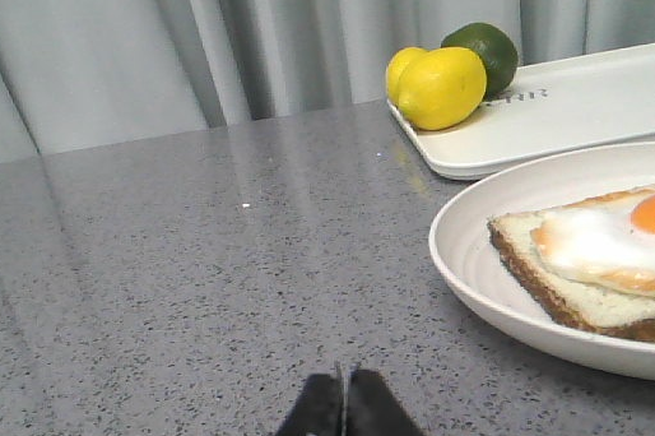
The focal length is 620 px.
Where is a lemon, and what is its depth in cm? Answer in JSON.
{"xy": [441, 86], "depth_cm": 49.2}
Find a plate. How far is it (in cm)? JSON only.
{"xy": [574, 175], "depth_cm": 34.6}
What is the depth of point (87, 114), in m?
0.677
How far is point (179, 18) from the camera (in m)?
0.654
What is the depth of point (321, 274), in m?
0.328
